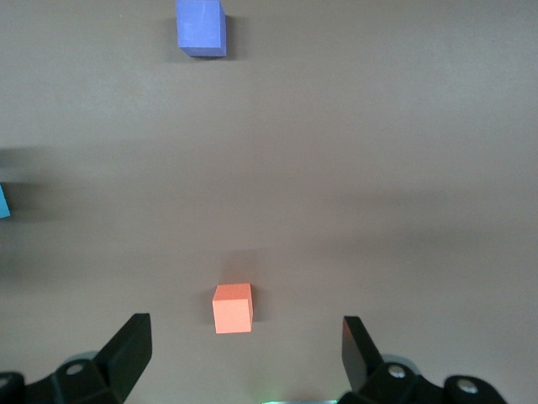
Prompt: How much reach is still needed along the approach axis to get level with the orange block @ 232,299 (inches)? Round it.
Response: 15 in more.

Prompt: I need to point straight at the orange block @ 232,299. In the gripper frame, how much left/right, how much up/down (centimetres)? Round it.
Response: Move the gripper 5 cm to the left and 15 cm down.

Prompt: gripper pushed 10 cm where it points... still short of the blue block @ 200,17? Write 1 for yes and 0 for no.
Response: 1

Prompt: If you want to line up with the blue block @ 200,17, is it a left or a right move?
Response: The blue block @ 200,17? left.

